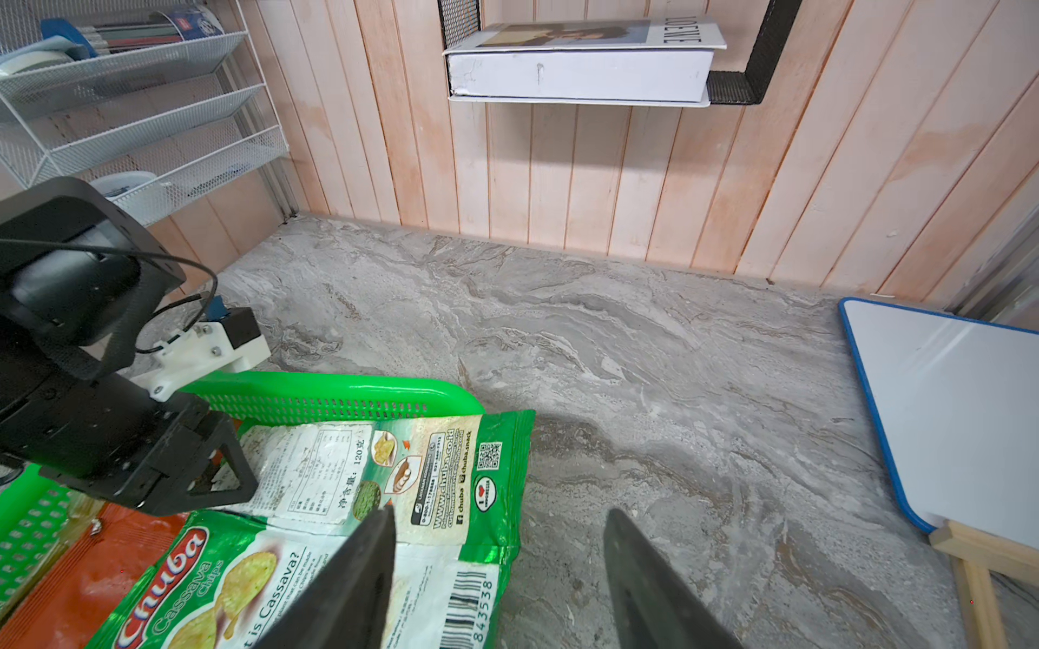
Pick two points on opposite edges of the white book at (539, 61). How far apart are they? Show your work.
Real span ≈ 25.7 cm
Opposite edges: (447, 61), (711, 61)
Apparent span = 711 - 447 = 264 px
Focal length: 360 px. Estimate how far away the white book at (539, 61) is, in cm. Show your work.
Depth = focal length * real span / apparent span = 360 * 25.7 / 264 = 35.0 cm
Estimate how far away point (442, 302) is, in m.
0.566
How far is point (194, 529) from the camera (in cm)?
30.7
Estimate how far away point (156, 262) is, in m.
0.218
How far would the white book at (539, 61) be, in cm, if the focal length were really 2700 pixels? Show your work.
Depth = focal length * real span / apparent span = 2700 * 25.7 / 264 = 262.8 cm
